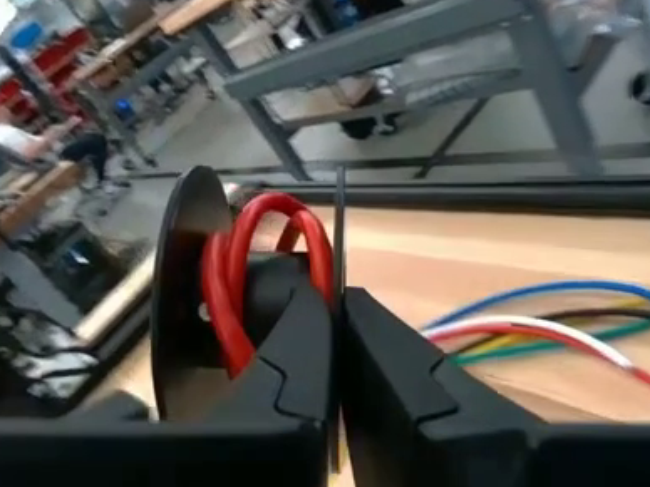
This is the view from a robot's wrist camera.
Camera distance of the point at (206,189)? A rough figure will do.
5 in

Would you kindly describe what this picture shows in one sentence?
A black spool holding thick red cable is on a pale wooden surface near several coloured wires, with a cluttered, blurry room behind.

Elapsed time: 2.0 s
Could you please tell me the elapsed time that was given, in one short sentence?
The elapsed time is 2.0 s.

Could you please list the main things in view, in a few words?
Black spool, red cable, coloured wires, wooden surface

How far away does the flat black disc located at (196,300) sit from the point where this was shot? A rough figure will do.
5 in

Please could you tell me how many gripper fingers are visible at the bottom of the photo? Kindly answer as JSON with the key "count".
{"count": 2}

